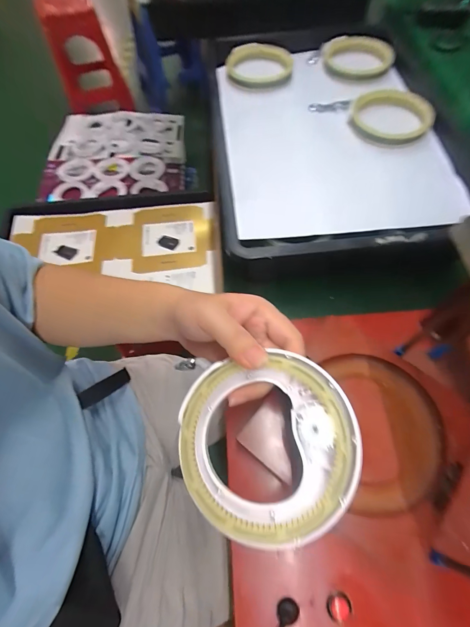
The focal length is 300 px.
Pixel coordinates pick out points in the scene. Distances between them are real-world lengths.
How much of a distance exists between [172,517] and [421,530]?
1.155ft

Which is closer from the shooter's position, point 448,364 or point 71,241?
point 448,364

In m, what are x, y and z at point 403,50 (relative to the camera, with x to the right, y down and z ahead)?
(0.349, -0.540, 0.632)

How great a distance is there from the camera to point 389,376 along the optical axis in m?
0.271

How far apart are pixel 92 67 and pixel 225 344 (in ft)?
7.174

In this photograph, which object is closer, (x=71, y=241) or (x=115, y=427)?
(x=115, y=427)

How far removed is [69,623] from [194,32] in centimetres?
112.3

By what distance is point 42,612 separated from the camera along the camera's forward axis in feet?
0.869

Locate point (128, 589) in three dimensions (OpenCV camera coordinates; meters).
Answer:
(-0.133, 0.348, 0.358)

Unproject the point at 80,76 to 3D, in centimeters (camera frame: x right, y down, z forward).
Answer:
(-86.8, -133.1, 180.8)

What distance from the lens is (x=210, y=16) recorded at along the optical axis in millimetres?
690

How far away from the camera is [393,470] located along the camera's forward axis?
0.761ft

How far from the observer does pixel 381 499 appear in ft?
0.734

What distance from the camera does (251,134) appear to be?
26.01 inches

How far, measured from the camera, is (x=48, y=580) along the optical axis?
0.281 m

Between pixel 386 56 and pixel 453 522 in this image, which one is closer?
pixel 453 522

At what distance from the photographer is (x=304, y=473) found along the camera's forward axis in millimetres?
199

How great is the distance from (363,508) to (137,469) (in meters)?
0.326

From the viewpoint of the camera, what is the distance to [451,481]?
228 mm

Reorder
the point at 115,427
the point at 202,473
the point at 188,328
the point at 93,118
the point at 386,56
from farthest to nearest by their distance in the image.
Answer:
the point at 93,118 → the point at 386,56 → the point at 115,427 → the point at 188,328 → the point at 202,473

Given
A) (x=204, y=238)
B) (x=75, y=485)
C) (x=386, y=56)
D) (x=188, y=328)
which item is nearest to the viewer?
(x=188, y=328)

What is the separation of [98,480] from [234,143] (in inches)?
27.84

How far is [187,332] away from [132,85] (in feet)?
7.174
